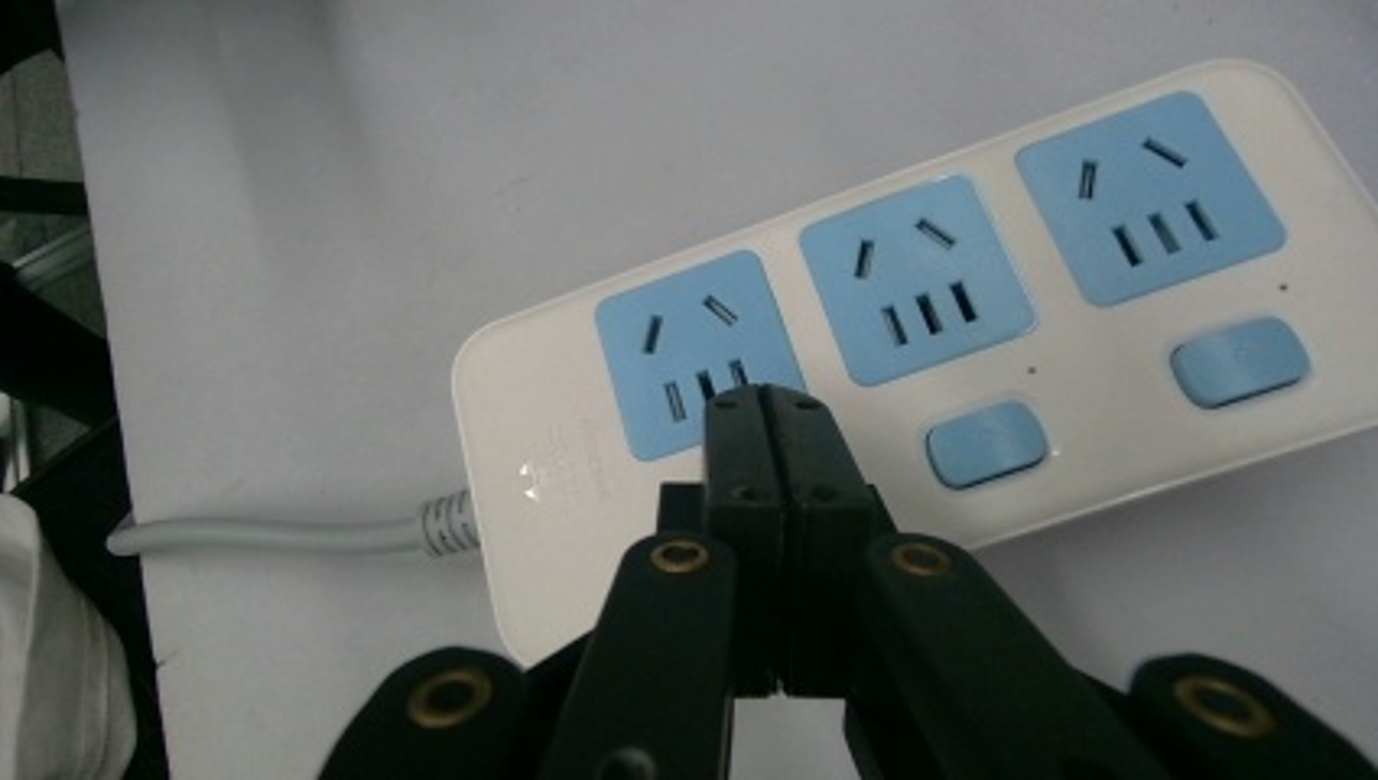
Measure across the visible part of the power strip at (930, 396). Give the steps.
True size ≈ 6.9 cm
Opposite edges: (866, 185), (976, 543)
Size in pixels = √((976 − 866)² + (543 − 185)²) = 375 px
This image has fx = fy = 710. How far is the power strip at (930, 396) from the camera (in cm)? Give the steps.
Depth = focal length × true size / size in pixels = 710 × 6.9 / 375 = 13.1 cm
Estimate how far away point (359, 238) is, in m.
0.204
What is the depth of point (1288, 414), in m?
0.111
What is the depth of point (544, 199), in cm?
19.3
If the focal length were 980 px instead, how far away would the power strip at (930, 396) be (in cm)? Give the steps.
Depth = focal length × true size / size in pixels = 980 × 6.9 / 375 = 18.0 cm
